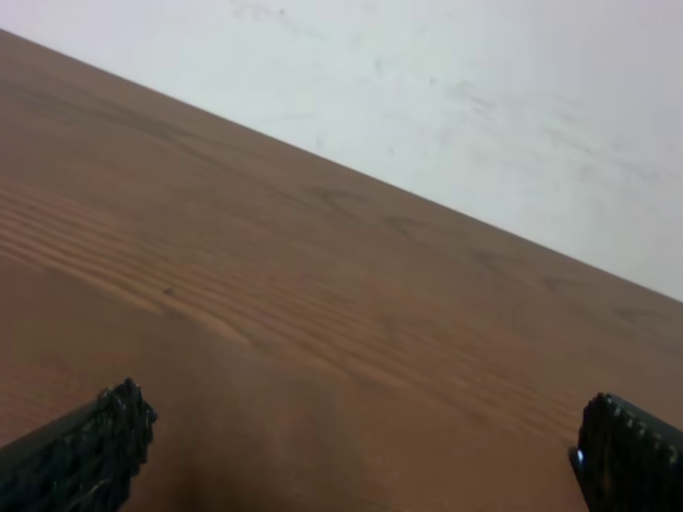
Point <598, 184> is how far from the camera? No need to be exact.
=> Roughly 574 millimetres
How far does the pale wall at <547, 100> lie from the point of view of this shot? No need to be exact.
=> Roughly 533 millimetres
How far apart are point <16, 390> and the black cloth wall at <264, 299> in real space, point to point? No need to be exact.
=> Not in the image
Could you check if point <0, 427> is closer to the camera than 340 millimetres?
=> Yep
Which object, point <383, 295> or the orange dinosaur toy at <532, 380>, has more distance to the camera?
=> Not in view
